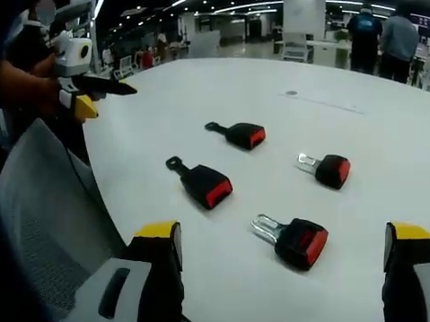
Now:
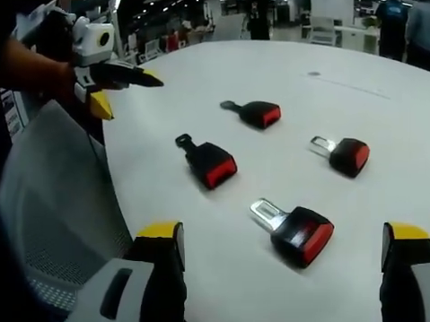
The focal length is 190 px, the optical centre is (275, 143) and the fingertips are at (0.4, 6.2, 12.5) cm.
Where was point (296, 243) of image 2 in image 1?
[299, 249]
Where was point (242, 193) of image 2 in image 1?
[240, 211]
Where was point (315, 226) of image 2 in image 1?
[313, 234]
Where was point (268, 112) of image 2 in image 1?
[254, 134]
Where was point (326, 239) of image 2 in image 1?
[322, 245]
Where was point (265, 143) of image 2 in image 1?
[253, 163]
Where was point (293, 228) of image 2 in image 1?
[294, 237]
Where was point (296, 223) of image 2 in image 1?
[296, 233]
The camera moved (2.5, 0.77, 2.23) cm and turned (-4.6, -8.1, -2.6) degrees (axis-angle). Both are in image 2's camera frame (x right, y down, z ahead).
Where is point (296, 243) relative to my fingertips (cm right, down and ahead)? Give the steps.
Match in image 1: (299, 249)
Lens distortion: noticeable, but triangulation still works here
Corrected for the turn = (299, 249) rotated by (4.6, 8.1, 2.6) degrees = (321, 234)
Parallax in x = 321 - 296 = 25 px
Pixels from centre = 321 - 275 = 46 px
Depth = (focal length * move right - pixels from centre * move ahead) / parallax = (190 * 2.5 - 46 * 2.23) / 25 = (475 - 102.58) / 25 = 372.42 / 25 = 14.9 cm
Right of the camera ~ 1.8 cm
Down from the camera ~ 8.7 cm
From the fingertips = (right, down, depth) - fingertips = (1.8, 8.7, 14.9) - (0.4, 6.2, 12.5) = (1.4, 2.5, 2.4) cm
Would closing now pinch that exact spot? no
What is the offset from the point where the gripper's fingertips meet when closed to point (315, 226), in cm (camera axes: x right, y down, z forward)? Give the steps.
Match in image 1: (313, 234)
Lens distortion: noticeable, but triangulation still works here
Corrected for the turn = (313, 234) rotated by (4.6, 8.1, 2.6) degrees = (336, 221)
Parallax in x = 336 - 315 = 21 px
Pixels from centre = 336 - 275 = 61 px
Depth = (focal length * move right - pixels from centre * move ahead) / parallax = (190 * 2.5 - 61 * 2.23) / 21 = (475 - 136.03) / 21 = 338.97 / 21 = 16.1 cm
Right of the camera ~ 3.7 cm
Down from the camera ~ 7.7 cm
From the fingertips = (right, down, depth) - fingertips = (3.7, 7.7, 16.1) - (0.4, 6.2, 12.5) = (3.3, 1.5, 3.6) cm
Would closing now pinch that exact spot? no
